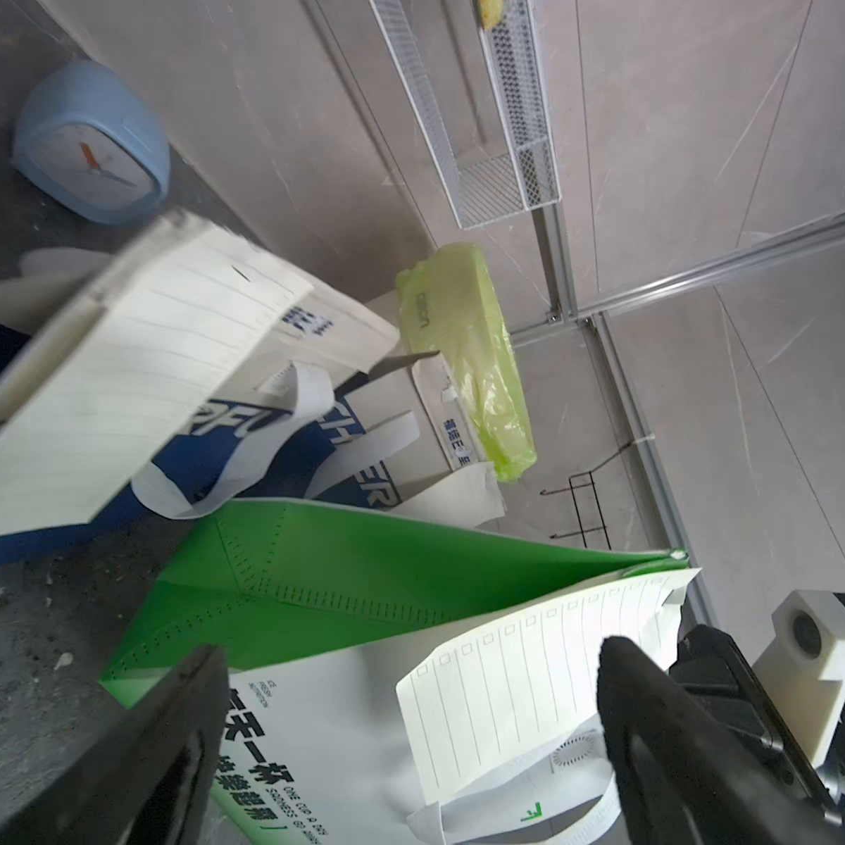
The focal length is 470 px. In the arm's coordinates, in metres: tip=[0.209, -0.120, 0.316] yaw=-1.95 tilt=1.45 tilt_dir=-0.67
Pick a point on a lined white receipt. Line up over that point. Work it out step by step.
Lined white receipt: at (500, 693)
Where the gripper would land: left of the image
Offset right in the image ≈ 0.124 m
Offset up in the image ≈ 0.028 m
Image right, in the arm's axes = (cos(yaw), sin(yaw)) = (cos(-1.95), sin(-1.95)) = (-0.370, -0.929)
Image up, in the arm's axes = (-sin(yaw), cos(yaw)) = (0.929, -0.370)
Move = offset right × image right + offset up × image up = 0.124 × (-0.370, -0.929) + 0.028 × (0.929, -0.370) = (-0.020, -0.126) m
Goal = tip + move = (0.209, -0.120) + (-0.020, -0.126) = (0.189, -0.246) m
Length of the move = √((-0.020)² + (-0.126)²) = 0.128 m
Lined up before the move (within 0.02 m)? 0.128 ≥ 0.02, so no
